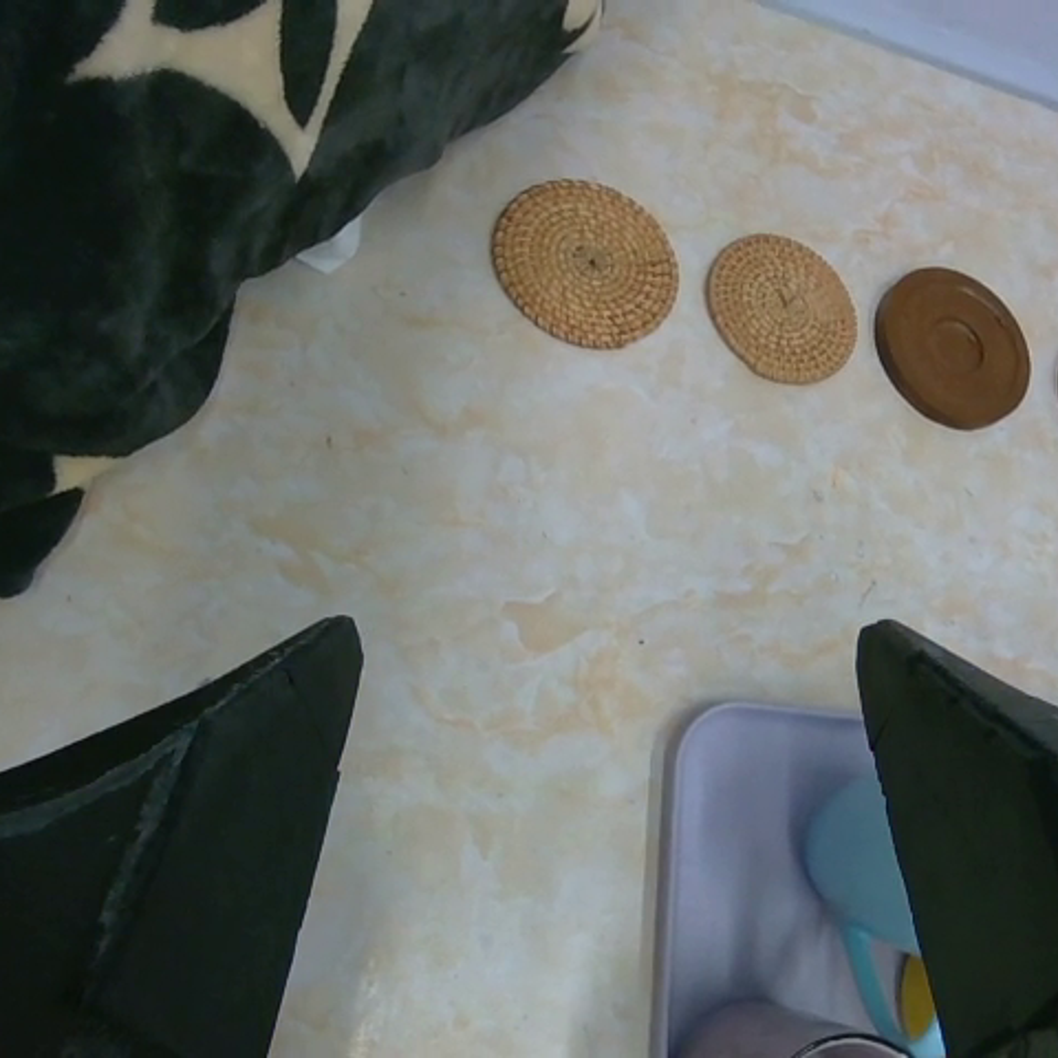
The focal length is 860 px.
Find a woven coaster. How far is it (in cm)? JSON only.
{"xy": [585, 263], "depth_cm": 48.2}
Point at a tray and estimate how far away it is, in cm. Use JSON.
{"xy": [748, 931], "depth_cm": 40.0}
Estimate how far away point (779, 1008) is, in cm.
36.4
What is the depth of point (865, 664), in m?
0.147
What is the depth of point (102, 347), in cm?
27.3
